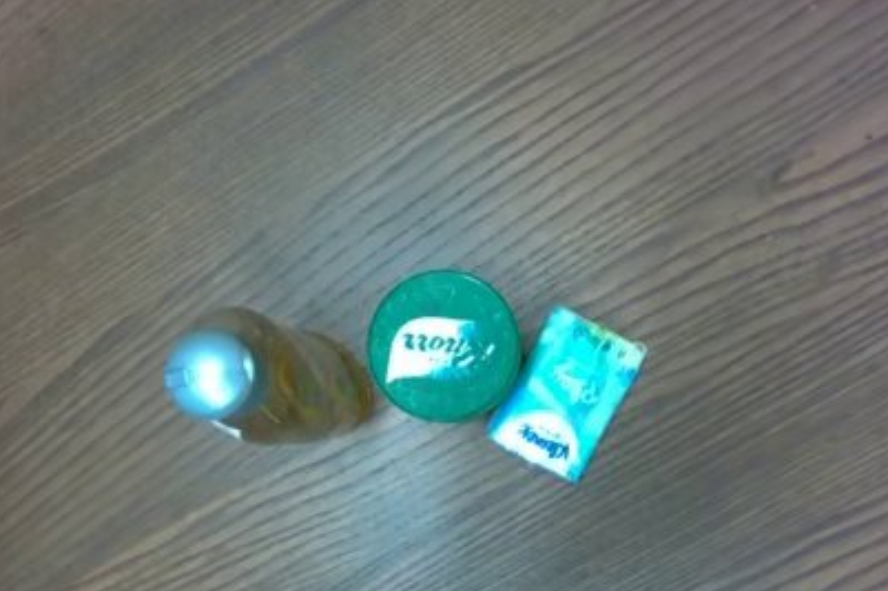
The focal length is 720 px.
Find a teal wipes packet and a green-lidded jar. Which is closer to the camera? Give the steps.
Teal wipes packet: pixel (550, 421), depth ~ 35.2 cm
Green-lidded jar: pixel (444, 339), depth ~ 29.9 cm
Depths: 29.9 < 35.2
Closer to the camera: green-lidded jar
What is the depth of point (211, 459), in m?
0.41
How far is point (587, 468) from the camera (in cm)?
37.4
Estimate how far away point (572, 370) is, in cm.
35.0
